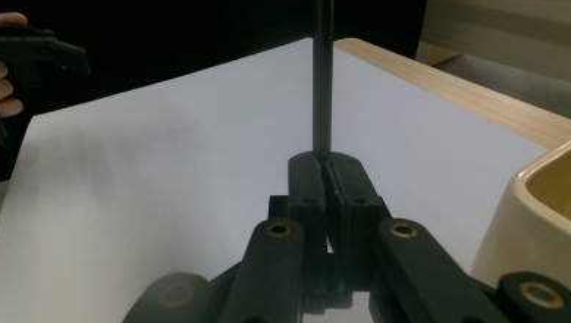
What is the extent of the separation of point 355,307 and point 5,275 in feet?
0.931

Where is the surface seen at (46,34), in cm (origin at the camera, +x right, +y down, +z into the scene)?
(-24.1, -12.8, 32.3)

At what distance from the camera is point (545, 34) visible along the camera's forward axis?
1162 millimetres

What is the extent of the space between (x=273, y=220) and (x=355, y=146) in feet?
0.920

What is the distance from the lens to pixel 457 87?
1.475 feet

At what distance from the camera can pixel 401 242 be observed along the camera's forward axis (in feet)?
0.214

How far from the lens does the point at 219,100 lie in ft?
1.527

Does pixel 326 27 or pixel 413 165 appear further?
pixel 413 165

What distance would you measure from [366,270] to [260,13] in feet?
3.173

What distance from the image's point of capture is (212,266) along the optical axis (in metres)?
0.247

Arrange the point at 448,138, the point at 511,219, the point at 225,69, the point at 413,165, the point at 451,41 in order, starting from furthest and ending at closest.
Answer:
the point at 451,41 → the point at 225,69 → the point at 448,138 → the point at 413,165 → the point at 511,219

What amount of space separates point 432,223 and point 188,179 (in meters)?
0.234

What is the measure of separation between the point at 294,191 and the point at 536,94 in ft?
5.559

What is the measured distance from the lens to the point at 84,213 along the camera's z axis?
31.2cm

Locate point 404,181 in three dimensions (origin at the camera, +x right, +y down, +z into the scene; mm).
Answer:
(109, 18, 289)

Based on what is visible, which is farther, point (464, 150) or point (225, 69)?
point (225, 69)

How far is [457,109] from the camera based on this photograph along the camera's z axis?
0.370 m

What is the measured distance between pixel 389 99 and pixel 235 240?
270 mm

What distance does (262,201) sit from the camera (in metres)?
0.294

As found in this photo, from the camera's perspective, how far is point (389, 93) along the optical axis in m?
0.419

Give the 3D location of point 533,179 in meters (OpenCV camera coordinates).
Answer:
(0.108, 0.008, 0.135)

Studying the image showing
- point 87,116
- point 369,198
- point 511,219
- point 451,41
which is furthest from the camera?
point 451,41

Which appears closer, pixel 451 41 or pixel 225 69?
pixel 225 69
